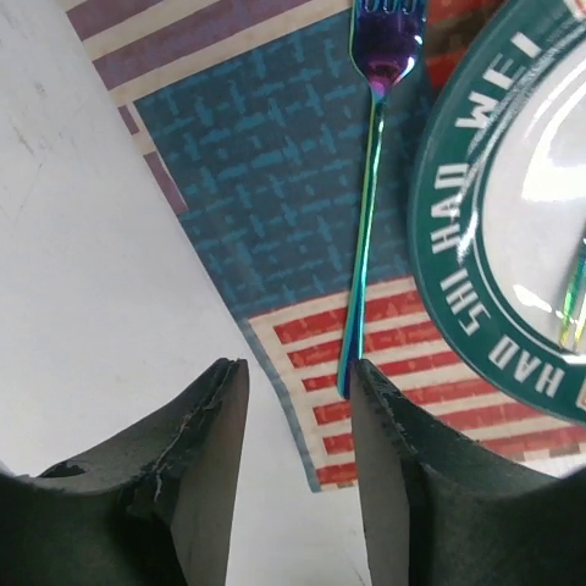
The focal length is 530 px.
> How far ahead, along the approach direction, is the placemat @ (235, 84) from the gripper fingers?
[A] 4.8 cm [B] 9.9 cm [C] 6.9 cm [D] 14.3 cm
[B]
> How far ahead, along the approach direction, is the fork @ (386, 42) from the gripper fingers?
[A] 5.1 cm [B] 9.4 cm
[B]
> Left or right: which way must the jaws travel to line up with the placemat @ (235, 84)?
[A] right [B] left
[B]
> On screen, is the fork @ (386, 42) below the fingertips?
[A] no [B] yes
[A]
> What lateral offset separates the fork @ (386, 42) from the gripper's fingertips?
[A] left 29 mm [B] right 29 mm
[B]
